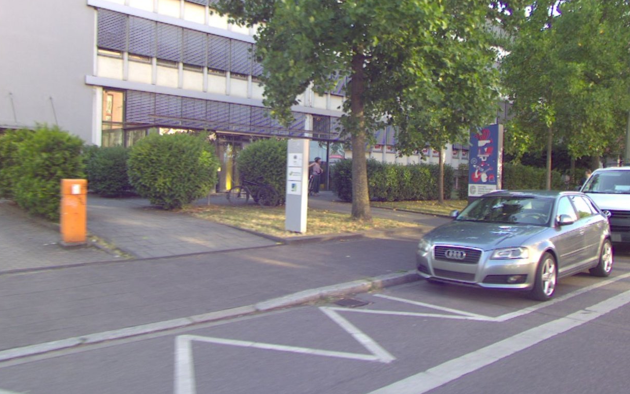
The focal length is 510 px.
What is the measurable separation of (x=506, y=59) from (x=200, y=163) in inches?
572

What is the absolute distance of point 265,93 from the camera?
41.7 ft

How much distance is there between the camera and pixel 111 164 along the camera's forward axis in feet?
55.5

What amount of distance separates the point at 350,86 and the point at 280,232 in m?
4.65

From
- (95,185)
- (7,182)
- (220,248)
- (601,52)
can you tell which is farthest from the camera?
(601,52)

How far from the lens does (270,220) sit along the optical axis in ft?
41.1

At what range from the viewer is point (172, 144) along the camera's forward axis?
535 inches

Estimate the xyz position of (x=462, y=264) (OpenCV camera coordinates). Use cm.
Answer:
(193, 85, 701)

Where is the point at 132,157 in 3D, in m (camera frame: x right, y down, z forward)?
(-4.99, -1.05, 13.60)

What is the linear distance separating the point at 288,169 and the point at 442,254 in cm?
522

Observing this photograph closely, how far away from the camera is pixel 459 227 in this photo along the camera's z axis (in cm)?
753

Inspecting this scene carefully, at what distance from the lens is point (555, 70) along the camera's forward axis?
19768mm

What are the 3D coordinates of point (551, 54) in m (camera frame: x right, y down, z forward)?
(8.89, -5.21, 20.20)

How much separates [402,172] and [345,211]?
6.75 metres

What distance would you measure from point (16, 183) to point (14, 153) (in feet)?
2.83

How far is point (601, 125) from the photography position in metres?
24.0

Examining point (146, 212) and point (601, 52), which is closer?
point (146, 212)

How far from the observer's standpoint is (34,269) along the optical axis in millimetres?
7010

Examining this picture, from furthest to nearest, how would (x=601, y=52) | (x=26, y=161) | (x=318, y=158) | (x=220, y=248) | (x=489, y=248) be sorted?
(x=318, y=158), (x=601, y=52), (x=26, y=161), (x=220, y=248), (x=489, y=248)

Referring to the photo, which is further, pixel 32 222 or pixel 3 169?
pixel 3 169

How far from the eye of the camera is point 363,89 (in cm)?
1337

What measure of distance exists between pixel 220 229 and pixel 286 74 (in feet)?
11.7

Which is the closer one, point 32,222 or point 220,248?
point 220,248
